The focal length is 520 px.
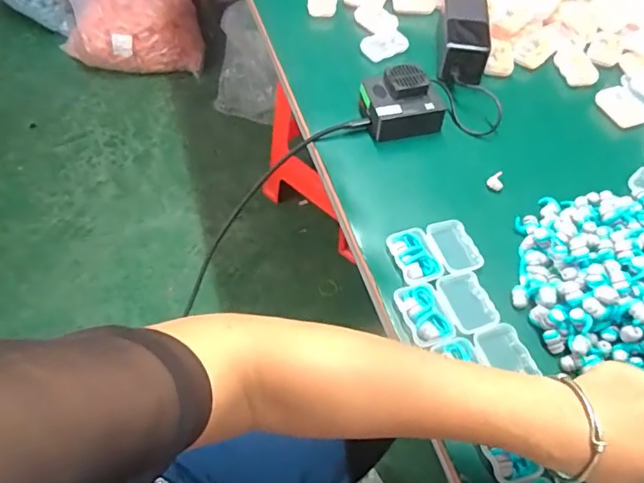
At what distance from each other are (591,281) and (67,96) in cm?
177.8

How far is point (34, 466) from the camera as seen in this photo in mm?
203

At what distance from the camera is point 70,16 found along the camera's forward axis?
1.885 m

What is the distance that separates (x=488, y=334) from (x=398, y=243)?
0.361ft

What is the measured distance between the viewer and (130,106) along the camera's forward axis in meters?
1.718

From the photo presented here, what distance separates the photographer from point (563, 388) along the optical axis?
318 millimetres

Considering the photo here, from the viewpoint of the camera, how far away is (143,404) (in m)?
0.242

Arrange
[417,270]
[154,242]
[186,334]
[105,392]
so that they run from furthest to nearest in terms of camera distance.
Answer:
1. [154,242]
2. [417,270]
3. [186,334]
4. [105,392]

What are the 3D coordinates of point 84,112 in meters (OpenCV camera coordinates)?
(-0.783, -0.425, 1.699)

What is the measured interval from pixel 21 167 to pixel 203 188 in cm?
57.0

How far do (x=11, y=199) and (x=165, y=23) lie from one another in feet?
2.380

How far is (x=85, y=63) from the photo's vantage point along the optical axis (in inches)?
70.30

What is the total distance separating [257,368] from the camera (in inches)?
11.40

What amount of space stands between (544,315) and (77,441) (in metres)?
0.356

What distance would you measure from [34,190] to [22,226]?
13.6 cm

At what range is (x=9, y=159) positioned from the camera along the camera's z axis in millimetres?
1586

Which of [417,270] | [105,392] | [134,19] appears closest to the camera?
[105,392]

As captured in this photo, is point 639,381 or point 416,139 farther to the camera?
point 416,139

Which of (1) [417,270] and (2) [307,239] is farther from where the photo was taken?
(2) [307,239]

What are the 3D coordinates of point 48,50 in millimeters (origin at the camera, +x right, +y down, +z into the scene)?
(-986, -691, 1857)

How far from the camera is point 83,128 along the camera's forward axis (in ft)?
5.383

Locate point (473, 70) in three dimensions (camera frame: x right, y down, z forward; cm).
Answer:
(17.8, -20.2, 61.0)

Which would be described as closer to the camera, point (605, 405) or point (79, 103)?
point (605, 405)
